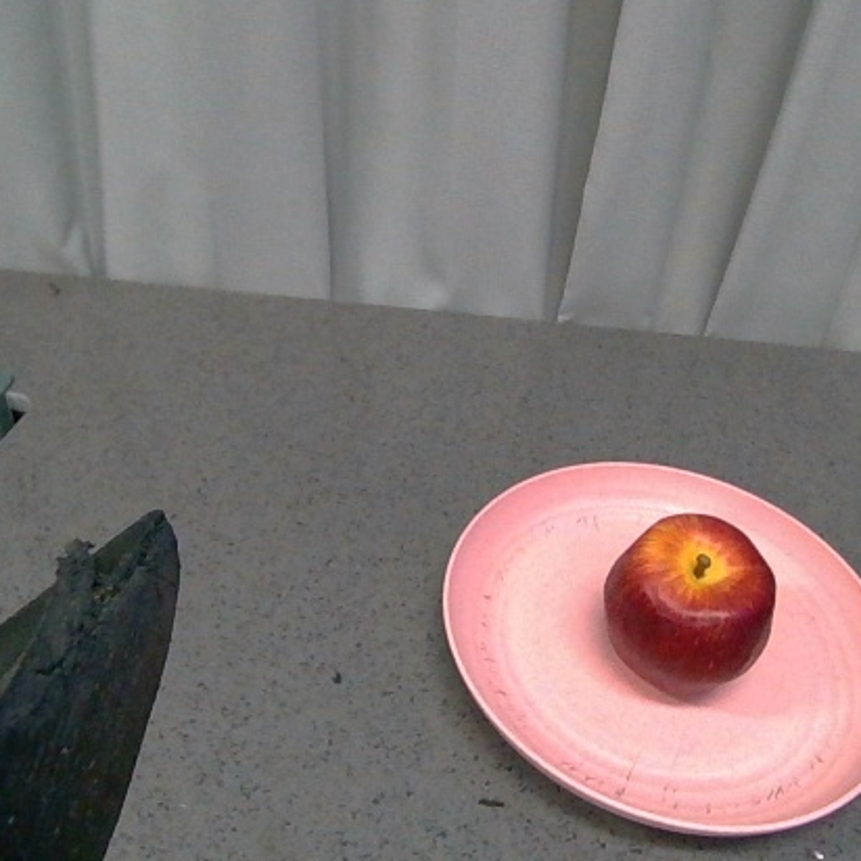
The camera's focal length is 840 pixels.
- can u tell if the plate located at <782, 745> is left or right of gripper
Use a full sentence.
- Relative to the end effector, the plate located at <782, 745> falls on the right.
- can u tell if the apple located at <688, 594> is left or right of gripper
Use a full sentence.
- Relative to the end effector, the apple located at <688, 594> falls on the right.
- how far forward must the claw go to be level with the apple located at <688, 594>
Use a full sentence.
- The forward offset of the apple located at <688, 594> from the gripper's fingertips along the gripper's axis is 200 millimeters.
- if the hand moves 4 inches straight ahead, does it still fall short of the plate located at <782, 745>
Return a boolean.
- true
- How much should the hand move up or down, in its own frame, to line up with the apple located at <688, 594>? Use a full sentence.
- In gripper coordinates, the vertical correction needed to align with the apple located at <688, 594> is 202 millimeters down.
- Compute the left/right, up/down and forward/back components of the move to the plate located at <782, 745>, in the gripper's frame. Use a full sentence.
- The hand-frame displacement from the fingertips to the plate located at <782, 745> is 151 millimeters right, 274 millimeters down and 174 millimeters forward.
